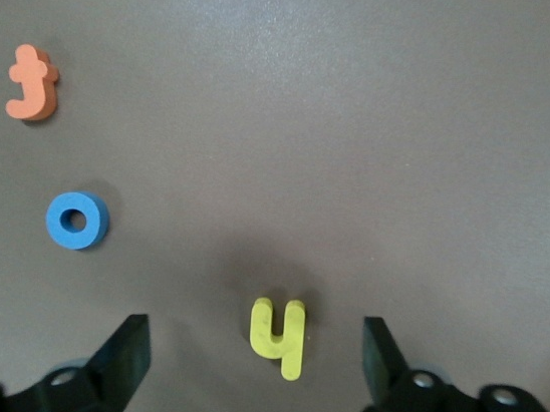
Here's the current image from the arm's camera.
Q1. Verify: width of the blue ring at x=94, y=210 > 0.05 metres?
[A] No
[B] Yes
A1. A

